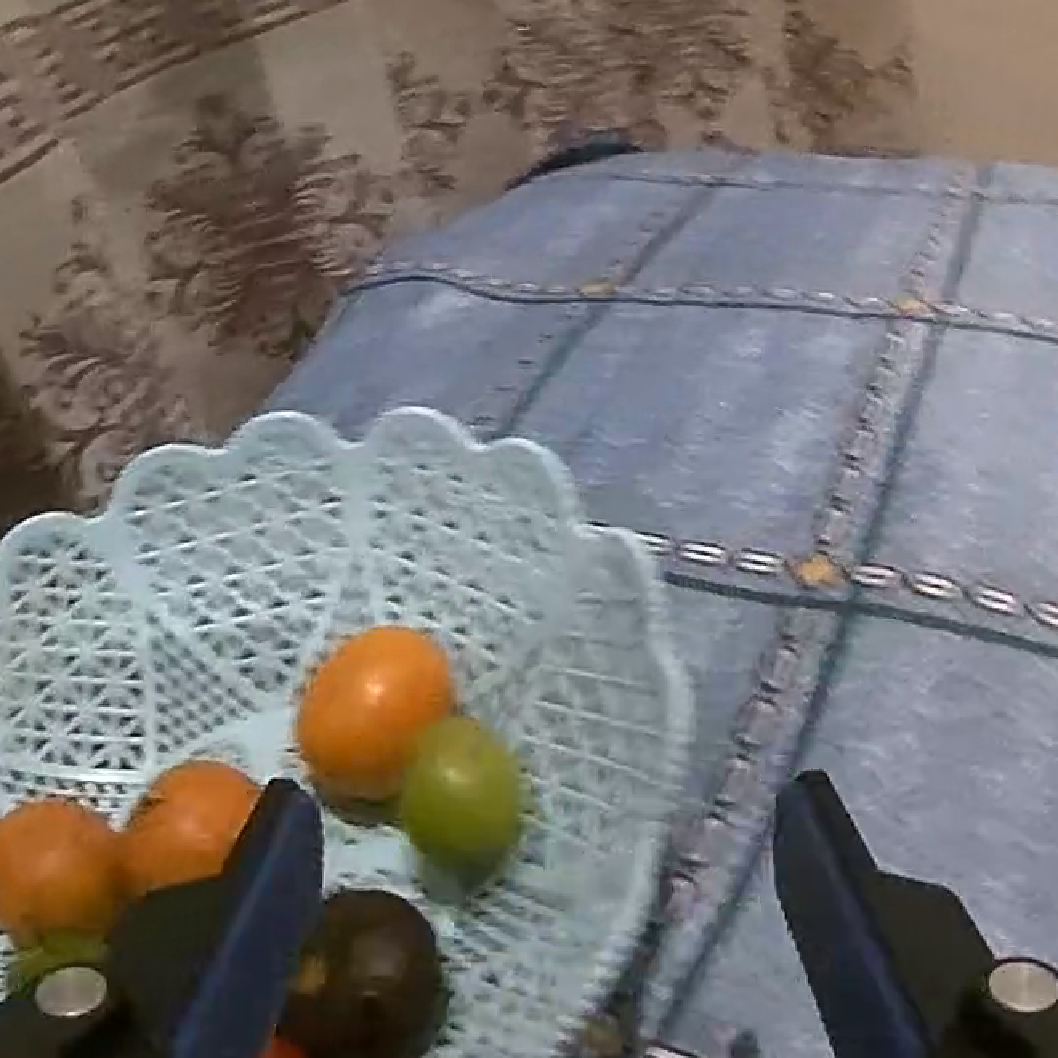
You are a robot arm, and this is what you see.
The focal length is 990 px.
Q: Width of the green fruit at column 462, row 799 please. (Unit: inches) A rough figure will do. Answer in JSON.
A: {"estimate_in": 1}
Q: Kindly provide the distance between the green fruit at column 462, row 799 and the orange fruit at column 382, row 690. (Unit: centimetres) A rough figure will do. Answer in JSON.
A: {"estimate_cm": 3}
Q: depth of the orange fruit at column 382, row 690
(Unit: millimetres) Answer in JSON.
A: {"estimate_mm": 217}
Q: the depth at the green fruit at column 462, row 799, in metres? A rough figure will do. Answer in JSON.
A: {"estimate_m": 0.20}
